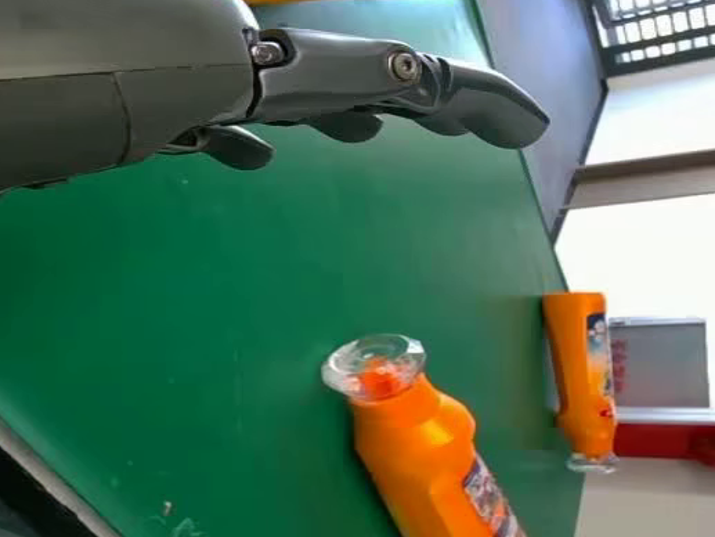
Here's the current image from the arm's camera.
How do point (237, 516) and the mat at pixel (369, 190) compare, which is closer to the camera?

point (237, 516)

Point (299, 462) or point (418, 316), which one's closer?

point (299, 462)

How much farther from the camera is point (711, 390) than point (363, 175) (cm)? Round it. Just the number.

74

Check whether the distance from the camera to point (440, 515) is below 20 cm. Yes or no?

no

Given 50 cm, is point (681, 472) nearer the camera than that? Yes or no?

no

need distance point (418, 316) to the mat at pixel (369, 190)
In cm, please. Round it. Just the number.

10

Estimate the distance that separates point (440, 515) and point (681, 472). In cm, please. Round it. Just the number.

94

